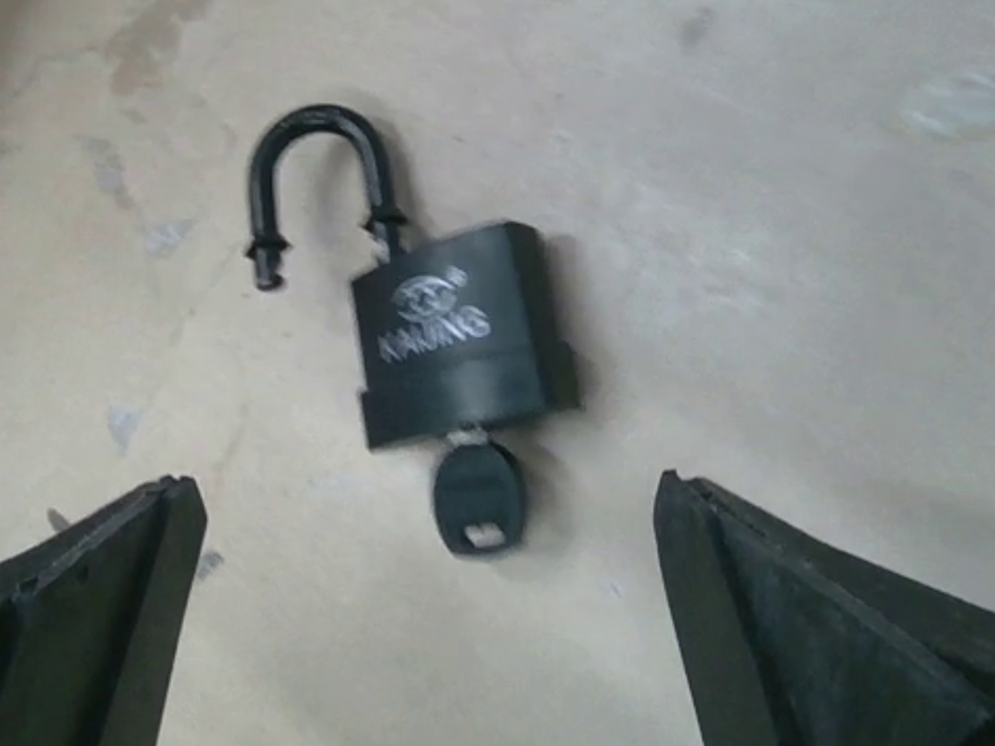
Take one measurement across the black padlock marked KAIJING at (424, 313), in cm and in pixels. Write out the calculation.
Actual span ≈ 5.4 cm
Edges: (363, 356), (538, 234)
Span in pixels = √((538 - 363)² + (356 - 234)²) = 213 px
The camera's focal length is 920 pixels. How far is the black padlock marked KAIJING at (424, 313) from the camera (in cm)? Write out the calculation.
Depth = focal length · actual span / span in pixels = 920 · 5.4 / 213 = 23.3 cm
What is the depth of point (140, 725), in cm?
11.6
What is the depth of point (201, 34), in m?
0.31
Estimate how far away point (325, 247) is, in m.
0.28
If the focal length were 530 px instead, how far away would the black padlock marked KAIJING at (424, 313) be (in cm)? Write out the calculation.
Depth = focal length · actual span / span in pixels = 530 · 5.4 / 213 = 13.4 cm
